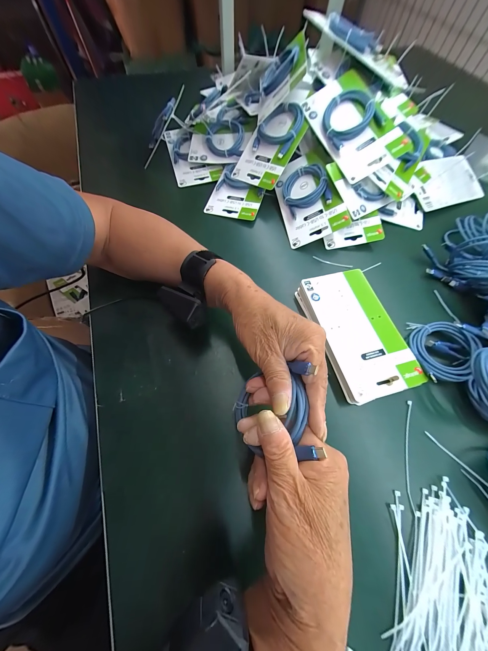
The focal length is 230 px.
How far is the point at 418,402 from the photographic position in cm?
29.5

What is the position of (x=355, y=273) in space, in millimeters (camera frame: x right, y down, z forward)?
(170, -78, 343)

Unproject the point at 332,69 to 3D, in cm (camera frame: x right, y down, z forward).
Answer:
(15.6, -45.1, 39.8)

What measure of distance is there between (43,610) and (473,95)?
1.182m

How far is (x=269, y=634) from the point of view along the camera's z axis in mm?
145

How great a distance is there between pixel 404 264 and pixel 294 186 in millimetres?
240

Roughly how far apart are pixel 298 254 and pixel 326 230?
2.24 inches

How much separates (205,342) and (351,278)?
0.237m

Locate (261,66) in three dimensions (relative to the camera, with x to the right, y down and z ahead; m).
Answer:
(0.035, -0.523, 0.456)

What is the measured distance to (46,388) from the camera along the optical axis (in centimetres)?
22.1

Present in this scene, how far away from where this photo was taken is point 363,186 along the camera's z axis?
14.82 inches

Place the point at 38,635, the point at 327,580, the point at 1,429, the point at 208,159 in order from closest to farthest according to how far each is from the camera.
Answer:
1. the point at 327,580
2. the point at 1,429
3. the point at 38,635
4. the point at 208,159

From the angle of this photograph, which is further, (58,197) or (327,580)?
(58,197)

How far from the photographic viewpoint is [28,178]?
0.219 m

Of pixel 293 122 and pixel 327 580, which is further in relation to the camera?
pixel 293 122

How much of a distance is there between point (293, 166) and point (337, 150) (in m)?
0.091

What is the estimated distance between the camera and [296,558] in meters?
0.144

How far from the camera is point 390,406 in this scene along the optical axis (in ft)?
0.923

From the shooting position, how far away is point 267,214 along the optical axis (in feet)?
1.444

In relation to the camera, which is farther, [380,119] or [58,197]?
[380,119]

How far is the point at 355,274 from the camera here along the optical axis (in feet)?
1.122

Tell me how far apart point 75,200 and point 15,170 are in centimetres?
5.1

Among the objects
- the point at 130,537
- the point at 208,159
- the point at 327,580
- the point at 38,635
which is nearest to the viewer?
the point at 327,580
